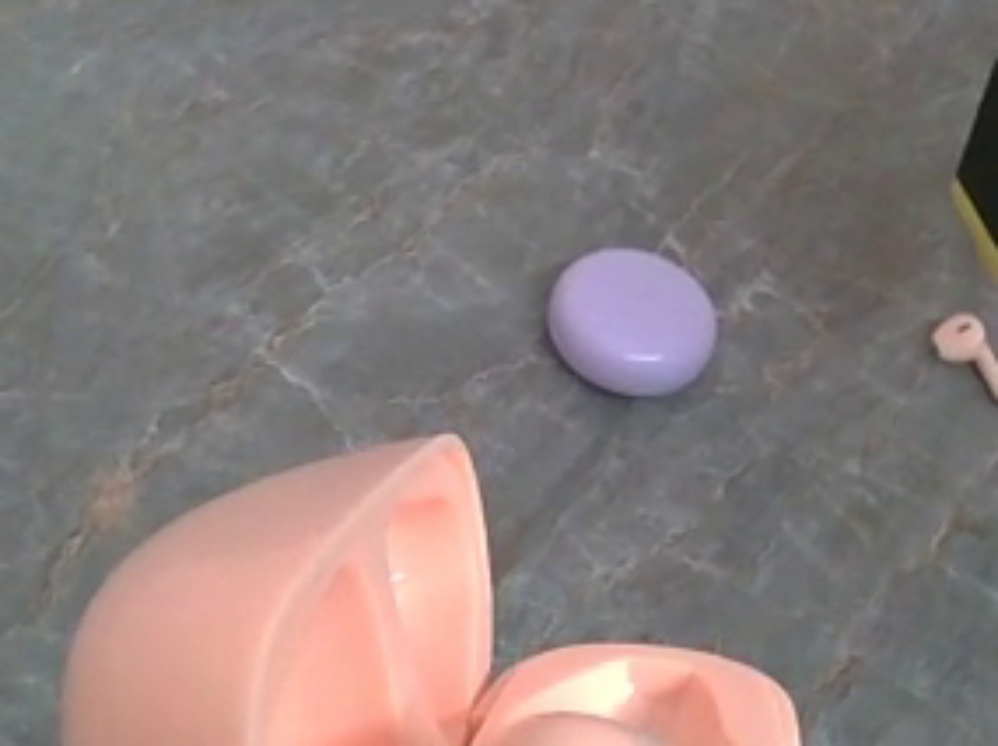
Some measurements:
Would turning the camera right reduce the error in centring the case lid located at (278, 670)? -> No.
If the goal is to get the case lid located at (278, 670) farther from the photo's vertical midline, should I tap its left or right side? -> Right.
